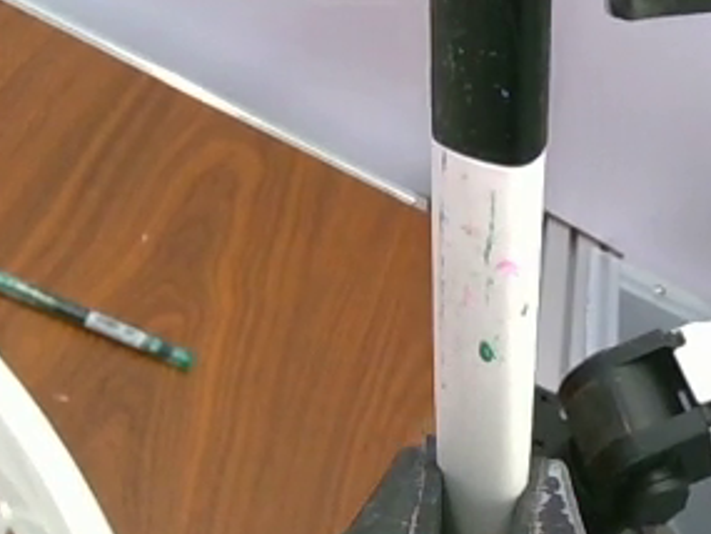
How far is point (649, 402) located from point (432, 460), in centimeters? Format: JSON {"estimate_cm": 37.8}
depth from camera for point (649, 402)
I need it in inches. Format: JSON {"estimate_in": 19.0}
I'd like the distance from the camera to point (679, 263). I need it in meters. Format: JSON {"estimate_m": 0.808}
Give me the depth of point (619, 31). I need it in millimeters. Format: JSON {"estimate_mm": 691}
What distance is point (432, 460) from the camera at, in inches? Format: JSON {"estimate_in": 5.3}
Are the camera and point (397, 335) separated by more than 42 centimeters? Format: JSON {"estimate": true}
